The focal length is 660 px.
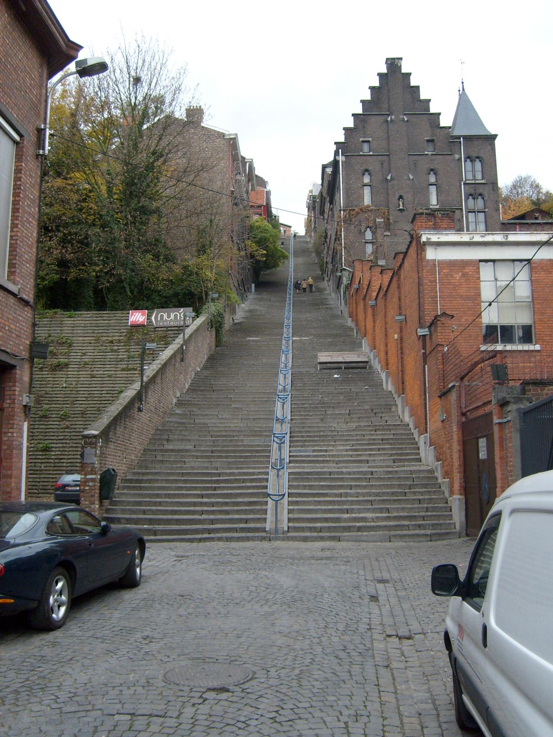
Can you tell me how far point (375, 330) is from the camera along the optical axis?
25016mm

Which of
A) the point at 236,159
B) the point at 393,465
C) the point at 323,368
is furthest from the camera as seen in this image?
the point at 236,159

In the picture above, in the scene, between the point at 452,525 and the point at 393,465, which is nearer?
the point at 452,525

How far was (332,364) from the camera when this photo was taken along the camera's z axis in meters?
24.8

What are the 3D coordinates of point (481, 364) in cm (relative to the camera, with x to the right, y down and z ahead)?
(383, -7, 1240)

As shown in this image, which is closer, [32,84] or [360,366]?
[32,84]

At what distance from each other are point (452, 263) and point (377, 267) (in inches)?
421

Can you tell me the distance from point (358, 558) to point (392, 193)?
123 feet

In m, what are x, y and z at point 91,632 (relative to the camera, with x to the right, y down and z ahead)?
(-1.84, 2.63, 6.61)

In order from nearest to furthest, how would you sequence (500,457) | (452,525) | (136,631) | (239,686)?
(239,686) → (136,631) → (500,457) → (452,525)

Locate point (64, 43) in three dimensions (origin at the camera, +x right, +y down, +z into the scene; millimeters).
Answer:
(-3911, -5982, 12234)

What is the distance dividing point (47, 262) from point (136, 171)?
5.03 m

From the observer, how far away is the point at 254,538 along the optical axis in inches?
504

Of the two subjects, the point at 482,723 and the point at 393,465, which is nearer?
the point at 482,723

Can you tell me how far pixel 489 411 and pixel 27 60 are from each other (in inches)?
401

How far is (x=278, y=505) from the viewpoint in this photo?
14.0m

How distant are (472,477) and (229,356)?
48.0 ft

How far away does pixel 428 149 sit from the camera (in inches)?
1793

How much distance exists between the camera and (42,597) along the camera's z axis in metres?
6.39

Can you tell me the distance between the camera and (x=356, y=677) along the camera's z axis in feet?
17.7

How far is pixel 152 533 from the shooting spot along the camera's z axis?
13.2 m

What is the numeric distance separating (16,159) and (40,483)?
7.97m

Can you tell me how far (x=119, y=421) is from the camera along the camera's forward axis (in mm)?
15258
